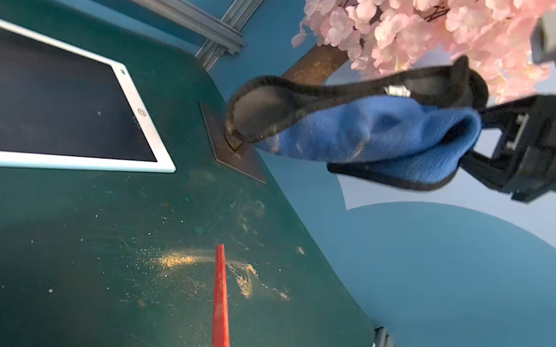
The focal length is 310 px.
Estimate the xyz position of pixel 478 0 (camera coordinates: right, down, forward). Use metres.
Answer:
(0.212, -0.174, 0.421)

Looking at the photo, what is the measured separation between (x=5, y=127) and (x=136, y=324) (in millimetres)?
201

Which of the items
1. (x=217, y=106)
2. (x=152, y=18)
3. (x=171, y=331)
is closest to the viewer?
(x=171, y=331)

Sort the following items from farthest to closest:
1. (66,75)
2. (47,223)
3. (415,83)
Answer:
(66,75) → (415,83) → (47,223)

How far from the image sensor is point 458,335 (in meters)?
0.624

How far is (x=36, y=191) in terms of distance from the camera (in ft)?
0.754

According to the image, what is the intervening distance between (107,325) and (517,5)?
50.7cm

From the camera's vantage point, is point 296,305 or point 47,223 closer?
point 47,223

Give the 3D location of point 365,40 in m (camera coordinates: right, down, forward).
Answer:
(0.108, -0.162, 0.470)

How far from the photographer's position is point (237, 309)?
0.353 meters

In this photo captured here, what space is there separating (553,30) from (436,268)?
415 millimetres

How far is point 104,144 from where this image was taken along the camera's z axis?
0.319m

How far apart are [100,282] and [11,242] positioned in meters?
0.074

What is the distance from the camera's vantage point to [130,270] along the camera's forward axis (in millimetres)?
262

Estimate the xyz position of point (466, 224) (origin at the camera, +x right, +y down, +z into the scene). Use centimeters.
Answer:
(32.0, 9.1, 60.8)

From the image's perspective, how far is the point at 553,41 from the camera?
12.82 inches

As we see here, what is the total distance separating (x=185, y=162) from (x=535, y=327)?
25.13 inches

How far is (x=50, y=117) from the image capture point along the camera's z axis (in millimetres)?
281

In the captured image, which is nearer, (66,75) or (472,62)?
(66,75)

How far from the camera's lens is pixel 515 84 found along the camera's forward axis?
0.456 metres

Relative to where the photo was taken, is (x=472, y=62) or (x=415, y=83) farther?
(x=472, y=62)

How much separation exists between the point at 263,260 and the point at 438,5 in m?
0.370

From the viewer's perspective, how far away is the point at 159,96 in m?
0.473
